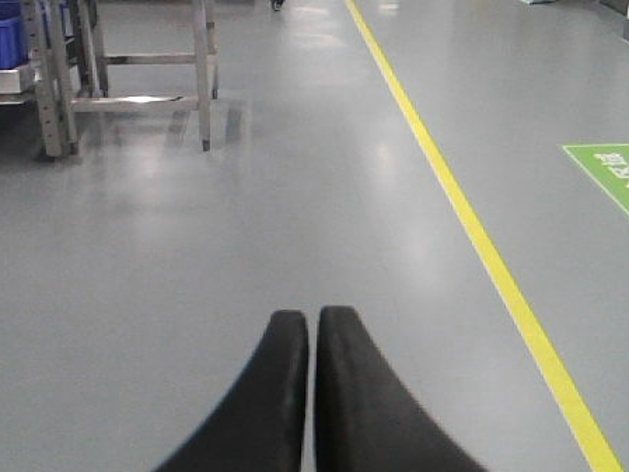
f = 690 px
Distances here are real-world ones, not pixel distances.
The vector from point column 3, row 221 to point column 367, row 385 has a length of 2.14 meters.
For point column 3, row 221 versus point column 367, row 385, closer to the camera is point column 367, row 385.
Measured from the camera, point column 378, row 219 is 2.07 meters away.
Comparing point column 286, row 439 and point column 167, row 322, the more distant object is point column 167, row 322.
The z-distance from the camera to point column 3, row 327 is 1.61 meters.
The camera is separated from point column 537, row 404 by 1.43 meters.
